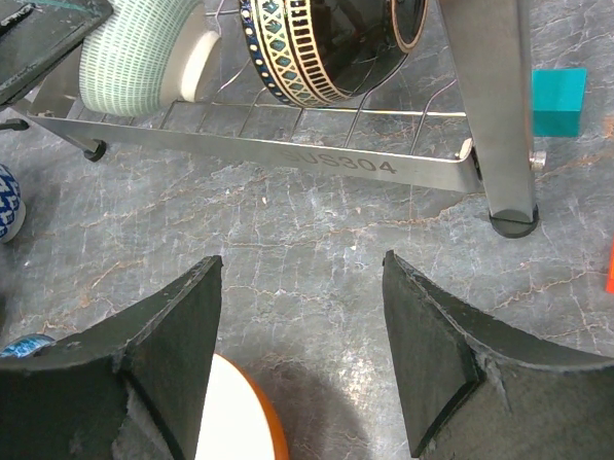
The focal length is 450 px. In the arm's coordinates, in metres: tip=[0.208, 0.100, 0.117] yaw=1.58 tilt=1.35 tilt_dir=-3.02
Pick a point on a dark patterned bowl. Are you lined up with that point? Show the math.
Dark patterned bowl: pixel (334, 18)
Spot straight below the gripper: (398, 323)
Gap right in the image ~ 0.016 m, after correcting for the viewing angle (in raw pixels, the point is left of the landing spot)
Gap up in the image ~ 0.107 m
Image right, in the arm's axes = (cos(yaw), sin(yaw)) = (cos(1.58), sin(1.58)) = (-0.009, 1.000)
Image up, in the arm's axes = (-sin(yaw), cos(yaw)) = (-1.000, -0.009)
Move = gap right * image right + gap up * image up = 0.016 * (-0.009, 1.000) + 0.107 * (-1.000, -0.009) = (-0.107, 0.015) m
Goal = tip + move = (0.208, 0.100) + (-0.107, 0.015) = (0.101, 0.115) m
Length of the move = sqrt((-0.107)**2 + 0.015**2) = 0.108 m
Lined up (within 0.02 m)? 0.108 >= 0.02, so no
